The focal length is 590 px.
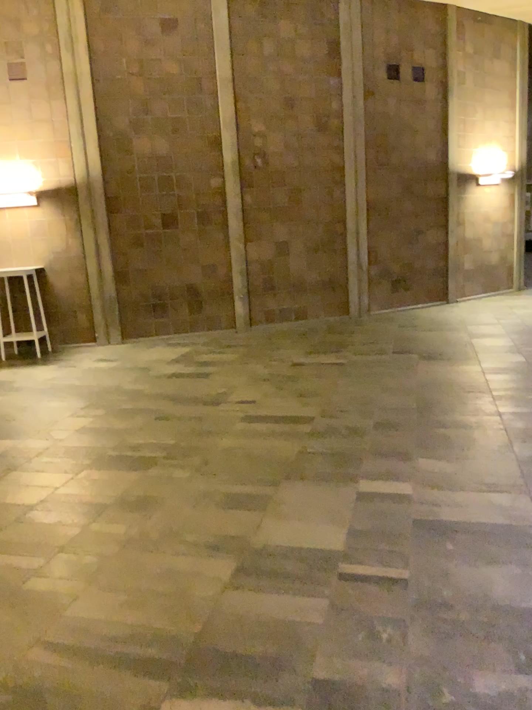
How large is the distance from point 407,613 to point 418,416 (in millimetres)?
2406

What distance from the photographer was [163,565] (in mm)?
2684

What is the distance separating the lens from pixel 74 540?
9.71ft

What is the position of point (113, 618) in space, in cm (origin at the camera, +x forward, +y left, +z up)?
(233, 60, -107)

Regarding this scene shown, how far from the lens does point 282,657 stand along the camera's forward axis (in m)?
2.08

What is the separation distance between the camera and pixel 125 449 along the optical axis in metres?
4.25

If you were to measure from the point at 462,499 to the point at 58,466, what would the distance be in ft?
8.54

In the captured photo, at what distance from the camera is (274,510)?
125 inches

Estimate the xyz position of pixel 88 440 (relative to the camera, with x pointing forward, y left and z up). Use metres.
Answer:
(4.47, 1.34, -0.71)

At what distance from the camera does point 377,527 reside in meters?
2.92

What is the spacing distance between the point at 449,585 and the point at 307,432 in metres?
2.05

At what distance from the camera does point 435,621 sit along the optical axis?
2.20 metres

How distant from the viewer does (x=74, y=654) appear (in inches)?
84.2

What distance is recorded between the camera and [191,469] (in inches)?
151

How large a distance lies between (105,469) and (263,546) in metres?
1.53

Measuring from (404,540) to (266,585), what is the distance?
28.2 inches

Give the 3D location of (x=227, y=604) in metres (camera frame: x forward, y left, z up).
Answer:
(2.38, 0.15, -1.04)
